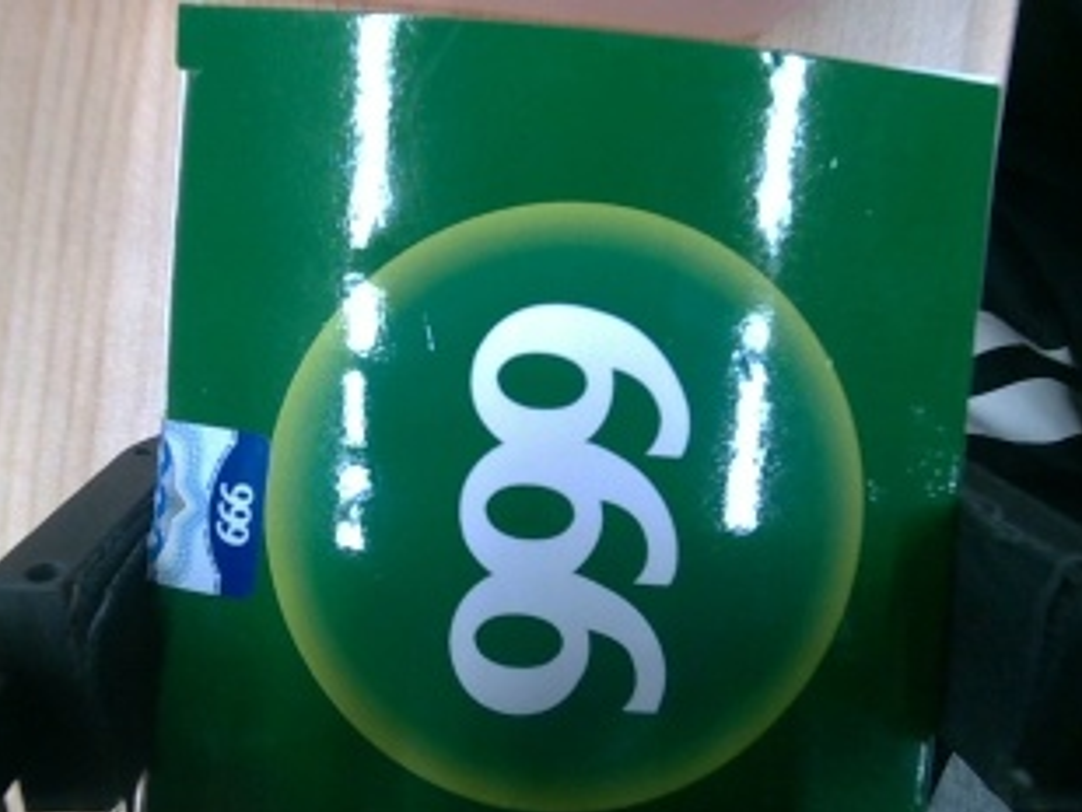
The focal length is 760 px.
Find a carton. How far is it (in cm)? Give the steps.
Location: (569, 264)
Edge pixels: (168, 419), (958, 457)
Size in the image = √((958 − 168)² + (457 − 419)²) = 791 px
Physical size ≈ 7.6 cm
Depth = focal length × physical size / size in the image = 760 × 7.6 / 791 = 7.3 cm
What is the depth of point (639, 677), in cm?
7.2
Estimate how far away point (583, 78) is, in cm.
7.0
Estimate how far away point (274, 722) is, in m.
0.074
